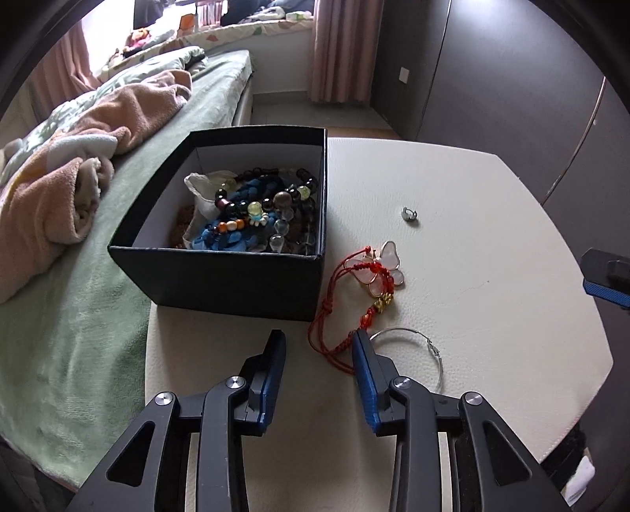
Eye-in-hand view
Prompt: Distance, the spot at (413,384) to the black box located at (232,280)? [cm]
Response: around 8.3 centimeters

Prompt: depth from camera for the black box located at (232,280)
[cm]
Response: around 9.9 centimeters

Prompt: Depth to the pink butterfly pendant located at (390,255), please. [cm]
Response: around 15.8 centimeters

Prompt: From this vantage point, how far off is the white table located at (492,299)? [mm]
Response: around 147 millimeters

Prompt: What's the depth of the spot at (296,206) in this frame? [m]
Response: around 0.135 meters

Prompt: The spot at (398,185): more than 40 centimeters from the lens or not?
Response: no

